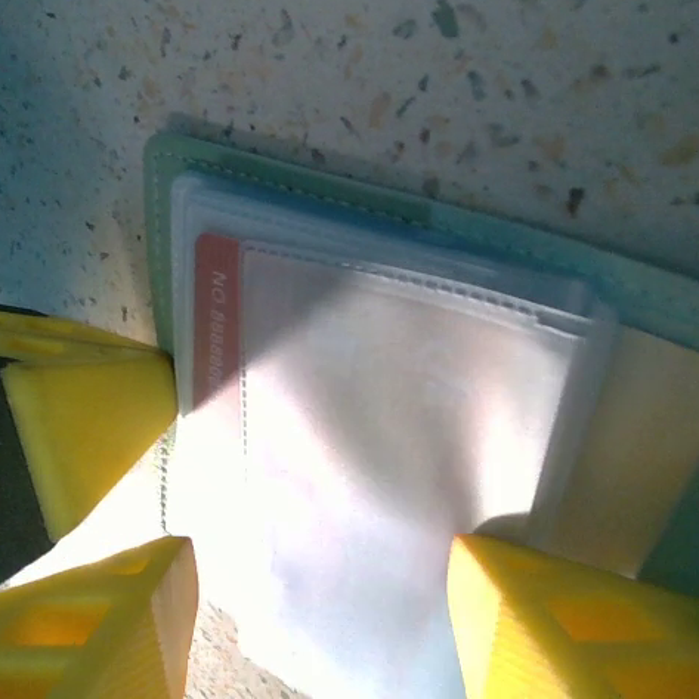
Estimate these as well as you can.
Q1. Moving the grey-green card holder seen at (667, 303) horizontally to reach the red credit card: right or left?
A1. Left.

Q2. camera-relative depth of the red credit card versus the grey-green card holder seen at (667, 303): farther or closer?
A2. Farther.

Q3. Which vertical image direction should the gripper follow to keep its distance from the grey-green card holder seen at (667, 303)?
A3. Down.

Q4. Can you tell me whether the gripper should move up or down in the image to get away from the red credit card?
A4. Down.

